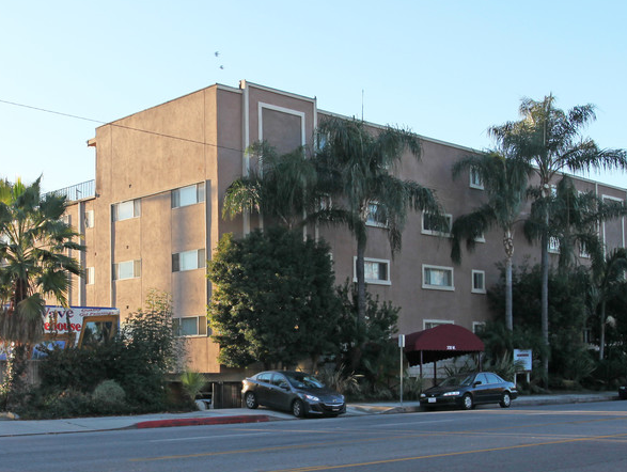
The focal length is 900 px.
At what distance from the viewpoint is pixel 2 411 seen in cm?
2617

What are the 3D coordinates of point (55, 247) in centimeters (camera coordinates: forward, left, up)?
(2710, 792, -34)

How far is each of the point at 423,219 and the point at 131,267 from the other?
13719mm

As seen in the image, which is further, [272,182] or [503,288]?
[503,288]

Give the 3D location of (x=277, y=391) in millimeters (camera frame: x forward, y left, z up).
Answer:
(29117, 1187, -5069)

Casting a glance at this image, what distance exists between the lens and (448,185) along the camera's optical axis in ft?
145

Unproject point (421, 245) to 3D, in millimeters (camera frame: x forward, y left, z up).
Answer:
(42162, -5011, -429)

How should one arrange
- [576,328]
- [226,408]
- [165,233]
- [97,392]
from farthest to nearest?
[576,328]
[165,233]
[226,408]
[97,392]

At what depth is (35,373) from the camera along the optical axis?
2849cm

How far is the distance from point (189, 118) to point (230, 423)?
15.5 meters

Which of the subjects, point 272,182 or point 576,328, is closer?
point 272,182

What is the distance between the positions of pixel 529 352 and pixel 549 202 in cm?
810

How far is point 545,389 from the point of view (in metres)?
42.6

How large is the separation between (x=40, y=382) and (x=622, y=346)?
34.9 metres

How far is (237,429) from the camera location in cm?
2235

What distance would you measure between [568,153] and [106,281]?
22863mm

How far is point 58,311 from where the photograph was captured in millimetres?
32959

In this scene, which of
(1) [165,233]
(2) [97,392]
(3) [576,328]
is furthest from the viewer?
(3) [576,328]

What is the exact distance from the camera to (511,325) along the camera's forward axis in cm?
4228

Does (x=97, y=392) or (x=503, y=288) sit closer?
(x=97, y=392)

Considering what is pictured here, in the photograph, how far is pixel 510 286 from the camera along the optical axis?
42696 mm

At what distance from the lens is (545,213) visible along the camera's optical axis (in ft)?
142

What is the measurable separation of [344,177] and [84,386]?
12862mm
